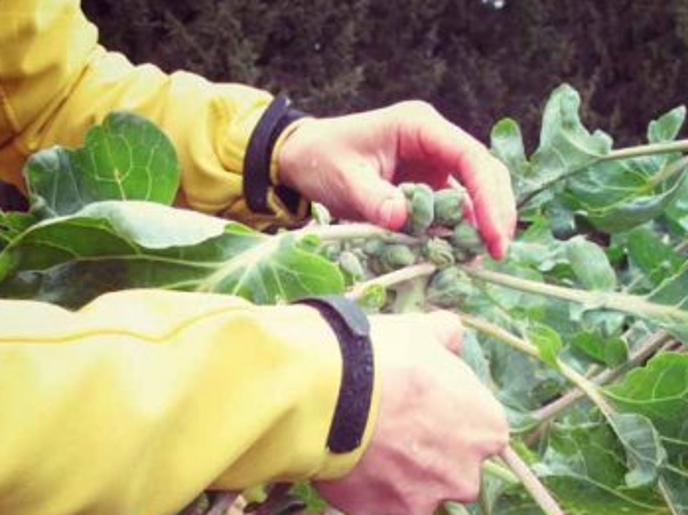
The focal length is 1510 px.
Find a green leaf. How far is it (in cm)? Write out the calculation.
Position in the image: (154, 257)
Endpoints: (4, 253), (340, 273)
Size in pixels = sqrt((340 - 4)**2 + (273 - 253)**2) = 337 px
Physical size ~ 16.7 cm
Depth = focal length * physical size / size in pixels = 1510 * 16.7 / 337 = 74.8 cm
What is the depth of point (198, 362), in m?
0.637
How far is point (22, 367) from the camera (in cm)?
61.5
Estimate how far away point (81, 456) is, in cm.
61.6
